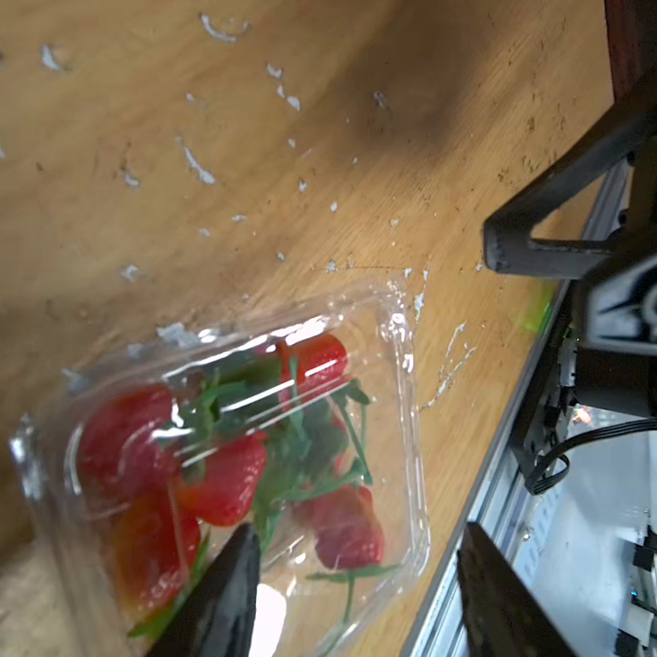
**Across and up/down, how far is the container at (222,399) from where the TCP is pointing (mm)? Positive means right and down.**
[-35, -10]

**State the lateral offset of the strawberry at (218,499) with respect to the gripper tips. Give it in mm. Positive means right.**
-34

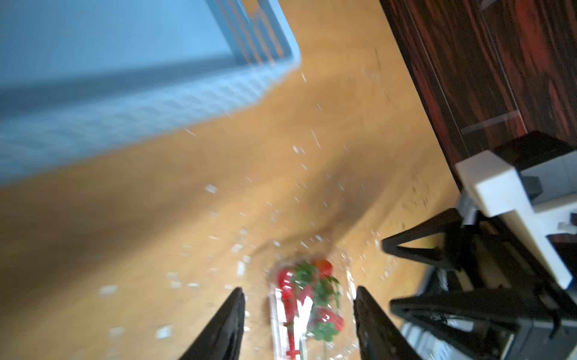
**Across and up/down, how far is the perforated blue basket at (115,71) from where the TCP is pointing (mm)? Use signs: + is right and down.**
[-161, -88]

